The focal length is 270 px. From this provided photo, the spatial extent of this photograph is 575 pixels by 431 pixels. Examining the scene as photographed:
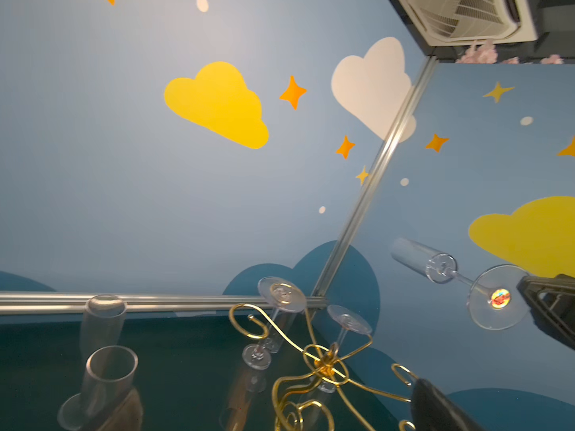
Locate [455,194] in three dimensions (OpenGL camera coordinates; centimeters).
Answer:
(47.6, 5.0, -80.1)

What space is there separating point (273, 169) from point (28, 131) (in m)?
0.487

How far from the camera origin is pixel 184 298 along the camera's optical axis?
2.246 feet

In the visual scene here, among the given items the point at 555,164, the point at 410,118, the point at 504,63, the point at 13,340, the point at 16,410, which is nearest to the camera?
the point at 16,410

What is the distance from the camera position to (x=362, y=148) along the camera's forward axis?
90.4cm

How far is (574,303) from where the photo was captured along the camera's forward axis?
26.7cm

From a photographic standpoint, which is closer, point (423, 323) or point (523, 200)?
point (523, 200)

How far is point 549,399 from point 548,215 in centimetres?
38.2

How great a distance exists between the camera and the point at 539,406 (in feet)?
1.951

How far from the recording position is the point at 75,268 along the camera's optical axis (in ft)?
1.755

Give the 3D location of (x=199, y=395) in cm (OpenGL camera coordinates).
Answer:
(-19.0, -36.1, -53.4)

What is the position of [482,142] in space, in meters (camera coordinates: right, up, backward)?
(0.527, 0.180, -0.780)

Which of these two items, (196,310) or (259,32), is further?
(196,310)

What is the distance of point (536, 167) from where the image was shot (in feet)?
2.266

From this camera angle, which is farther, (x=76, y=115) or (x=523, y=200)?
(x=523, y=200)

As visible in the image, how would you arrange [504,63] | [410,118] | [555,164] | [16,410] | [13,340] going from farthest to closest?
1. [410,118]
2. [504,63]
3. [555,164]
4. [13,340]
5. [16,410]

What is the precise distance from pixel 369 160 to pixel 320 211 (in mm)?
239

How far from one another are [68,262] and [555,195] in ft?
3.545

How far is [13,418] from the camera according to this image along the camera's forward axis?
14.24 inches

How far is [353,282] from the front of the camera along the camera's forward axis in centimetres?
97.8

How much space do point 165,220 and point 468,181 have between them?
2.657ft

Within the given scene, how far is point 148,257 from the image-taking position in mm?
619

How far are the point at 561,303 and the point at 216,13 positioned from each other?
2.095ft
